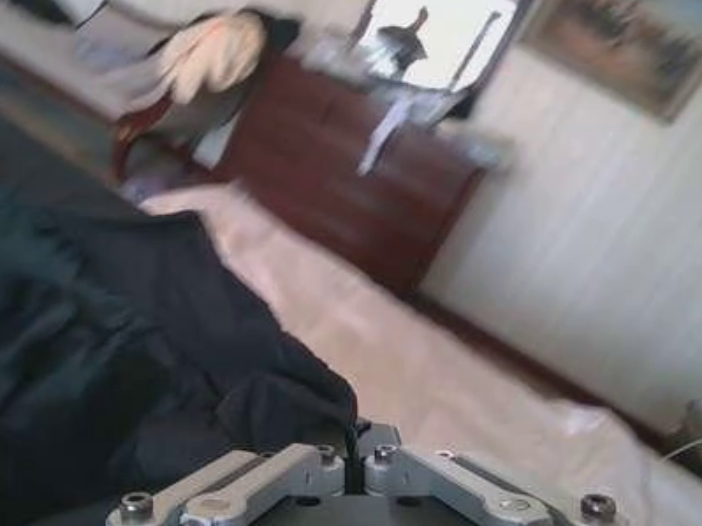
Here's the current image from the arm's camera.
- the cream garment seen at (203, 51) camera range: 3.03 m
- the point at (438, 410) camera distance: 1.39 m
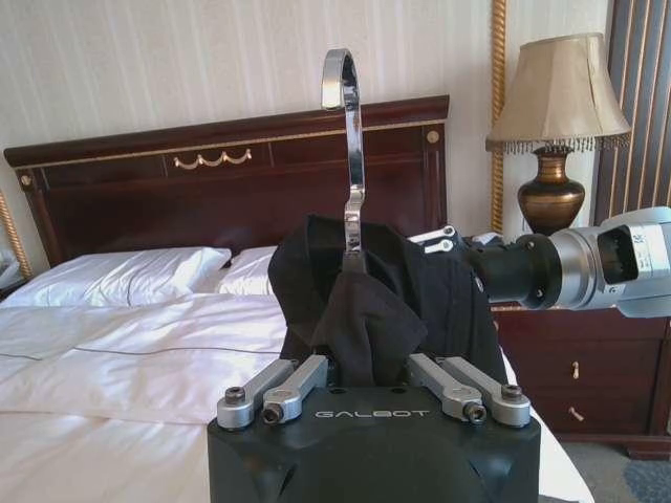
- the point at (266, 247) camera range: 1.73 m
- the point at (444, 109) camera distance: 1.54 m
